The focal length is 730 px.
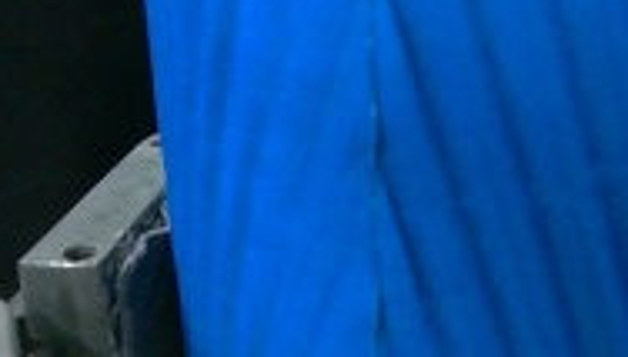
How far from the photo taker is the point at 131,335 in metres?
0.07

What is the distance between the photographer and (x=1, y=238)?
144.7cm

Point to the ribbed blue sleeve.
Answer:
[522, 181]

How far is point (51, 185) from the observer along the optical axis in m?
1.46

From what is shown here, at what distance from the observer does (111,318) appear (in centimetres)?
7.2

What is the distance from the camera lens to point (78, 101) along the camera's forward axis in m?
1.41

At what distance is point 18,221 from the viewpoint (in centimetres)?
144.9
